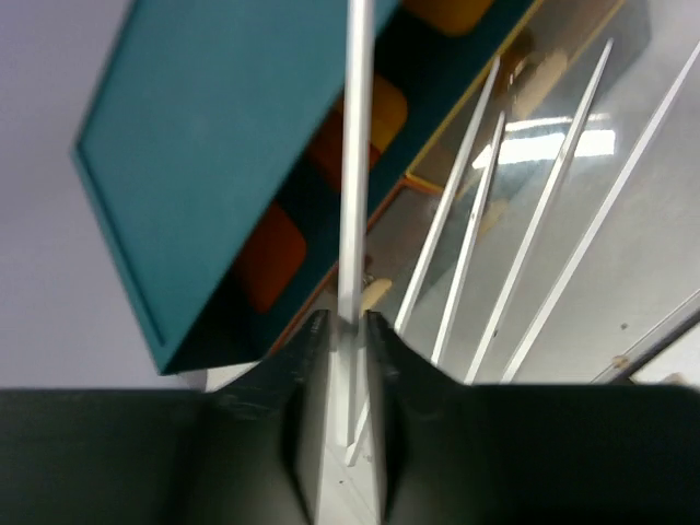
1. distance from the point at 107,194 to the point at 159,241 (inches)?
3.4 inches
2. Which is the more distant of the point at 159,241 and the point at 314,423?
the point at 159,241
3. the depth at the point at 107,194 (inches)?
11.9 inches
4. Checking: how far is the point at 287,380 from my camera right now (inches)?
3.4 inches
